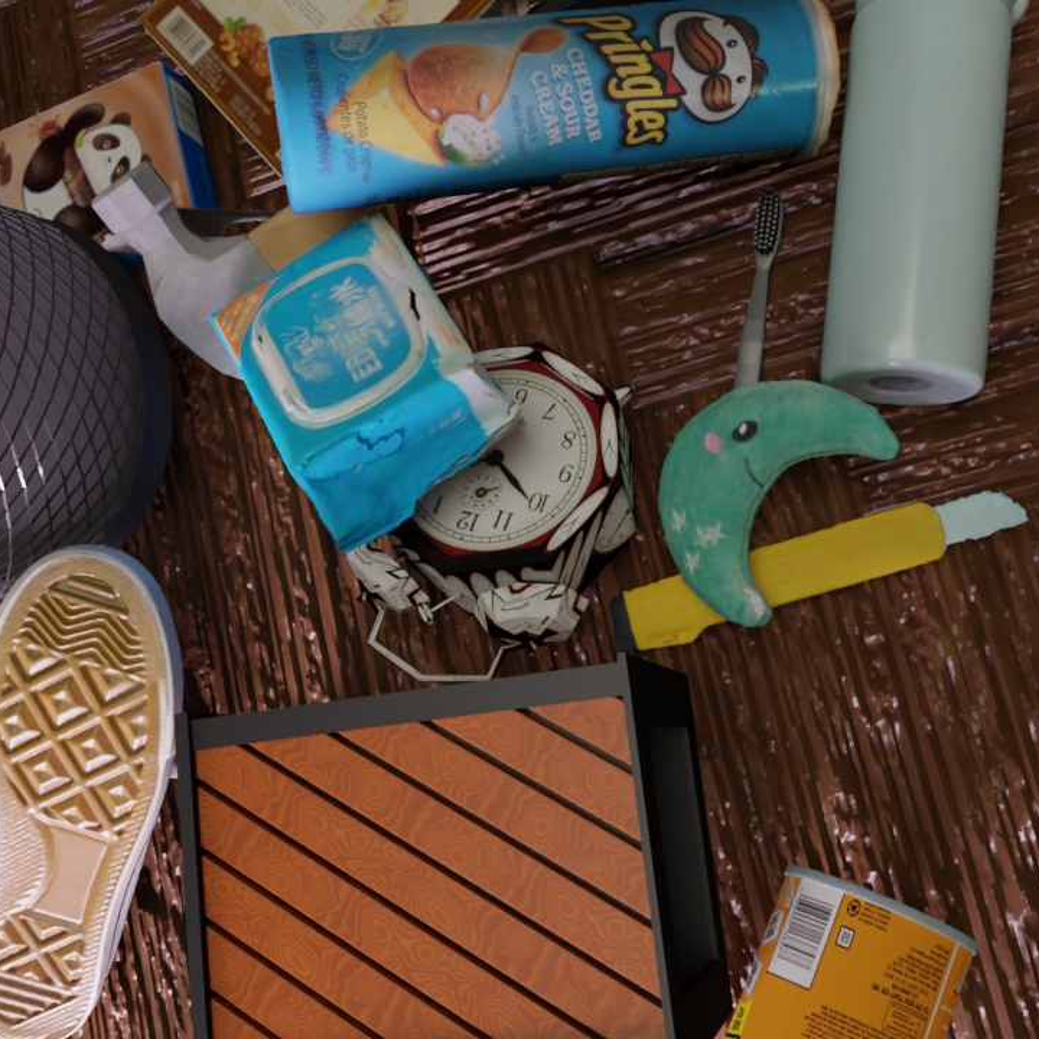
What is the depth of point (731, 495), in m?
0.535
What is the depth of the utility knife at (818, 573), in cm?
56.1
